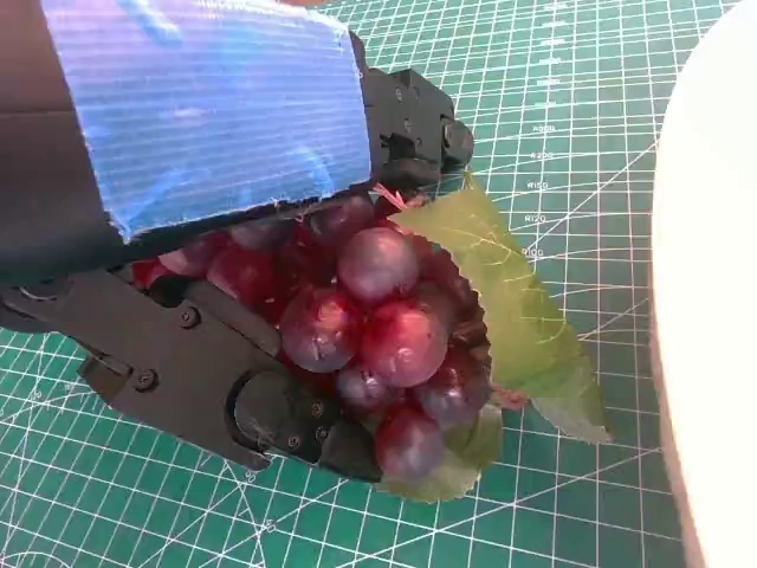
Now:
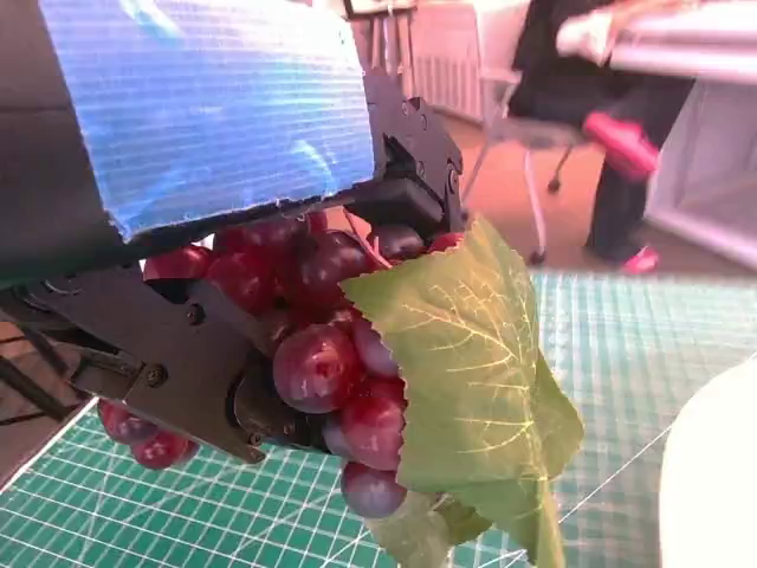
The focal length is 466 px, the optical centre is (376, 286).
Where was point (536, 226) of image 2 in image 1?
out of view
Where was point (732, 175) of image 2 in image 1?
out of view
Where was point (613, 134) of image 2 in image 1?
out of view
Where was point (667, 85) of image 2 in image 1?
out of view
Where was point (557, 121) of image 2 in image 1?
out of view
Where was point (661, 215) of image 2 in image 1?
out of view
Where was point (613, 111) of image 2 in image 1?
out of view
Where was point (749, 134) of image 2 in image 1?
out of view
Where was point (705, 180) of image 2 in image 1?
out of view
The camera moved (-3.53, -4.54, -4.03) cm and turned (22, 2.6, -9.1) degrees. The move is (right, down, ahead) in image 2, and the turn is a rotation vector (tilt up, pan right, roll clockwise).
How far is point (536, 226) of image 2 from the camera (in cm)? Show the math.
Match in image 1: out of view, so can't triangulate
Estimated depth ≈ 194.6 cm
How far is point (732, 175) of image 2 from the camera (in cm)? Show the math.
Match in image 1: out of view, so can't triangulate
Estimated depth ≈ 158.6 cm
